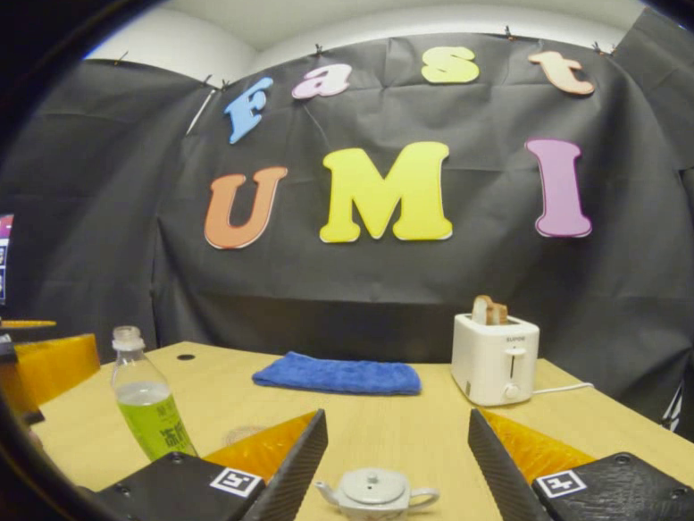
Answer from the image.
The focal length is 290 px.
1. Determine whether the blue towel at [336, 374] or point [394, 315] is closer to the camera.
the blue towel at [336, 374]
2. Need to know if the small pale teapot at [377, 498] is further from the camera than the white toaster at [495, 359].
no
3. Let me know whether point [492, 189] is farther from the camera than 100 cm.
no
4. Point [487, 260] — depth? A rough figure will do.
63 cm
